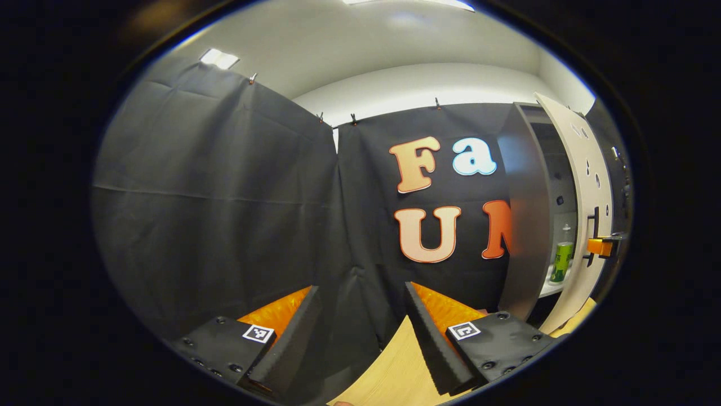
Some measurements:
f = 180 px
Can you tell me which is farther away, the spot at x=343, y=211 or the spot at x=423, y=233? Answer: The spot at x=343, y=211
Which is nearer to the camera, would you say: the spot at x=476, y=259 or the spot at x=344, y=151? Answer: The spot at x=476, y=259
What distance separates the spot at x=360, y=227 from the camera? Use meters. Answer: 1.027 m
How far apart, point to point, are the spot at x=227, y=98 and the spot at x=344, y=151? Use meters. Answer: 0.820 m
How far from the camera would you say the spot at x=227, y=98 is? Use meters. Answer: 0.414 m
